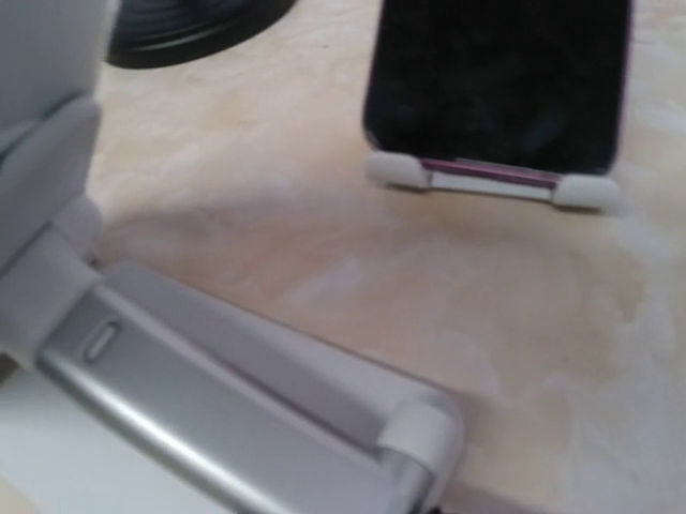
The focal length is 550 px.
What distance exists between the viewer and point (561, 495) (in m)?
0.102

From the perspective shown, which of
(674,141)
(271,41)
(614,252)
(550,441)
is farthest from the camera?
(271,41)

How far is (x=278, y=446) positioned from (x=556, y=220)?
0.102 meters

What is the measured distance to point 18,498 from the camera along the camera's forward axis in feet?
0.381

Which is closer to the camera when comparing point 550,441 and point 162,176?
point 550,441

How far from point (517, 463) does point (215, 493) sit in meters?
0.062

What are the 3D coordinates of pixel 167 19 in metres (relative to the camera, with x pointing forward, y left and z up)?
(0.247, 0.083, 0.115)

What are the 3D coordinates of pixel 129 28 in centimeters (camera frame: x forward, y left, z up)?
(25.1, 10.4, 11.4)

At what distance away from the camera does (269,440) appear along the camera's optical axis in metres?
0.089

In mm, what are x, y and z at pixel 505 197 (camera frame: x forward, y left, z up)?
(156, -49, 17)

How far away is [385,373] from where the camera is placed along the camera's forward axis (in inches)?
4.85

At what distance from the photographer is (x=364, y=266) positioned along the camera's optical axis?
14.8 centimetres

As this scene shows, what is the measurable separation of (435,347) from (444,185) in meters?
0.049

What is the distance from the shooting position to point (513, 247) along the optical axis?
14.4cm

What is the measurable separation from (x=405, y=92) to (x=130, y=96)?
13.9 centimetres

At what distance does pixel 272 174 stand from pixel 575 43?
100 millimetres

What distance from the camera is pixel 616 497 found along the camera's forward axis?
0.327ft

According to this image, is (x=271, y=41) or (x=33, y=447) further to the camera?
(x=271, y=41)

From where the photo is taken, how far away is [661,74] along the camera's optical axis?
185mm

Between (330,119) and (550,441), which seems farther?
(330,119)

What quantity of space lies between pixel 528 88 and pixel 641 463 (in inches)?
3.78

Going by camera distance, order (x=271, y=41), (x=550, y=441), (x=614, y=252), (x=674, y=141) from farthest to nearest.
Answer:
1. (x=271, y=41)
2. (x=674, y=141)
3. (x=614, y=252)
4. (x=550, y=441)

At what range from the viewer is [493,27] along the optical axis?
0.140 meters
